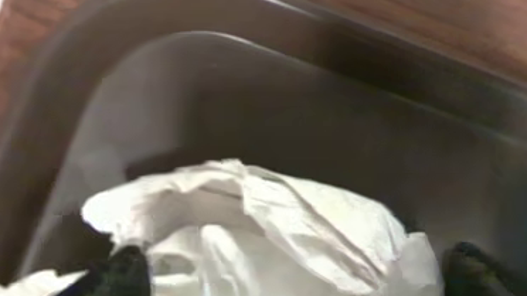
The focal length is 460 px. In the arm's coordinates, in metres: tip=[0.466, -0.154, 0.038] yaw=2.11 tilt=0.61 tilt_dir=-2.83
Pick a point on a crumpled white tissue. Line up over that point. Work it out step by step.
Crumpled white tissue: at (262, 227)
Going straight down, the gripper lands at: (278, 258)
Error right in the image ≈ -0.004 m
Error up in the image ≈ 0.007 m
Image right, in the arm's axes = (cos(yaw), sin(yaw)) = (cos(2.11), sin(2.11)) = (-0.513, 0.858)
Image up, in the arm's axes = (-sin(yaw), cos(yaw)) = (-0.858, -0.513)
Move = error right * image right + error up * image up = -0.004 * (-0.513, 0.858) + 0.007 * (-0.858, -0.513) = (-0.004, -0.007) m
New position = tip + move = (0.466, -0.154) + (-0.004, -0.007) = (0.462, -0.161) m
Length of the move = sqrt((-0.004)^2 + (-0.007)^2) = 0.008 m
Lined up before the move (within 0.02 m)? 0.008 < 0.02, so yes
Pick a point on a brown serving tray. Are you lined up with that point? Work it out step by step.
Brown serving tray: at (303, 23)
Going straight down, the gripper lands at: (278, 258)
Error right in the image ≈ 0.008 m
Error up in the image ≈ 0.064 m
Image right, in the arm's axes = (cos(yaw), sin(yaw)) = (cos(2.11), sin(2.11)) = (-0.513, 0.858)
Image up, in the arm's axes = (-sin(yaw), cos(yaw)) = (-0.858, -0.513)
Move = error right * image right + error up * image up = 0.008 * (-0.513, 0.858) + 0.064 * (-0.858, -0.513) = (-0.059, -0.026) m
New position = tip + move = (0.466, -0.154) + (-0.059, -0.026) = (0.407, -0.180) m
Length of the move = sqrt((-0.059)^2 + (-0.026)^2) = 0.064 m
Lined up (within 0.02 m)? 0.064 >= 0.02, so no
